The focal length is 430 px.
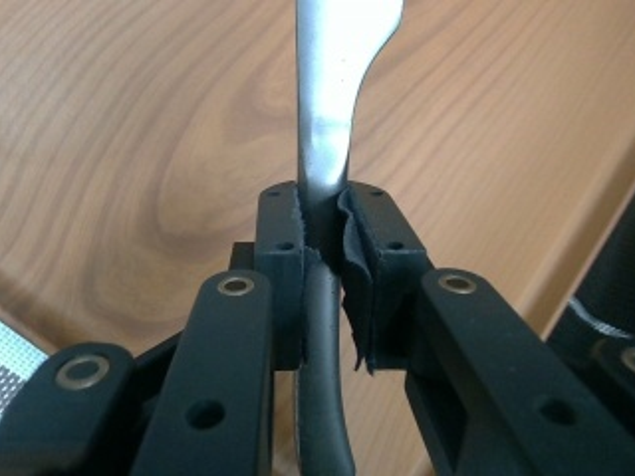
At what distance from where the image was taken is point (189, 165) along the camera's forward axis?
14.7 cm

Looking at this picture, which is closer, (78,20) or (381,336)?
(381,336)

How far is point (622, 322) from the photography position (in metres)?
0.228

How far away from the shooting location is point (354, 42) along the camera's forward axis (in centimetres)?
9.2

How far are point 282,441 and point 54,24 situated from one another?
16.0 cm

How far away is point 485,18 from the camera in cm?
19.7

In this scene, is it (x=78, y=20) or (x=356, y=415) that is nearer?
(x=78, y=20)

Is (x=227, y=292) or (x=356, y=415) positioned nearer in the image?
(x=227, y=292)

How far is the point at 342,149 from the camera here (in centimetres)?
10.0

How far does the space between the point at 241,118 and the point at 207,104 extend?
0.013 m

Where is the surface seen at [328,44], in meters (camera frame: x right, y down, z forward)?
(0.002, -0.041, 0.090)

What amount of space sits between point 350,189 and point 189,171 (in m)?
0.068

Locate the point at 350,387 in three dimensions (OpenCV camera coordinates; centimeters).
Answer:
(1.2, 5.7, 16.5)

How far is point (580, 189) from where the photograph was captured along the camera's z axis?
21.3 cm

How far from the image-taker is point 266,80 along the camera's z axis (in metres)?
0.158

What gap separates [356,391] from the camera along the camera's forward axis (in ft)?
0.543

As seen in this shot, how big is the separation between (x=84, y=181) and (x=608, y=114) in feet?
0.790

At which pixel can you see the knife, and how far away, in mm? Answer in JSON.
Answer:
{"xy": [338, 90], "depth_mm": 94}
